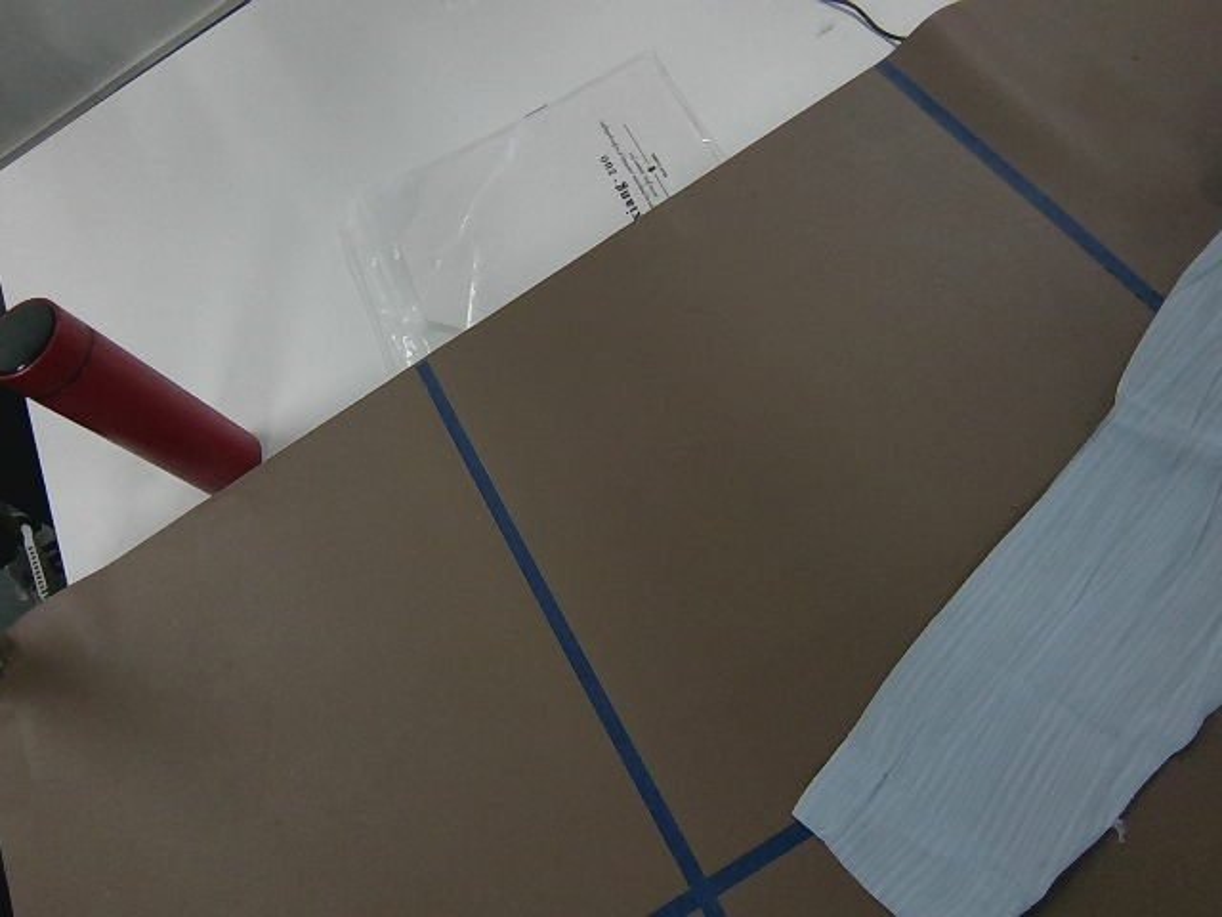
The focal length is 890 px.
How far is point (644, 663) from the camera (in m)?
0.520
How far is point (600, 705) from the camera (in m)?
0.517
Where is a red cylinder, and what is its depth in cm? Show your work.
Location: (83, 377)
Edge pixels: (102, 435), (147, 366)
Apparent size = sqrt((147 - 102)**2 + (435 - 366)**2) = 82 px
Physical size ~ 6.0 cm
Depth = focal length * physical size / apparent size = 890 * 6.0 / 82 = 65.1 cm
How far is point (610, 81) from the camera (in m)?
0.851
